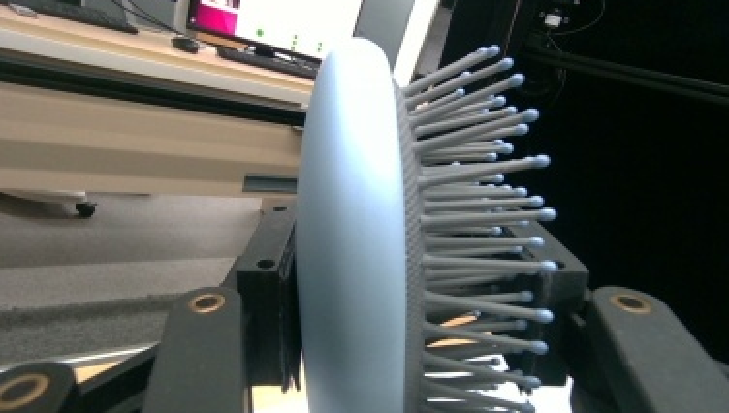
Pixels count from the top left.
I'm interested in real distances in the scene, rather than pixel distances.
Point <175, 322> and point <603, 274> sit about 53 in from each other.
Of point <103, 254> and point <650, 59>, the more remote from the camera is point <103, 254>.
From the camera, point <603, 274> is more distant than point <175, 322> by 45 in.
The camera sees point <412, 10> at a depth of 197 in.
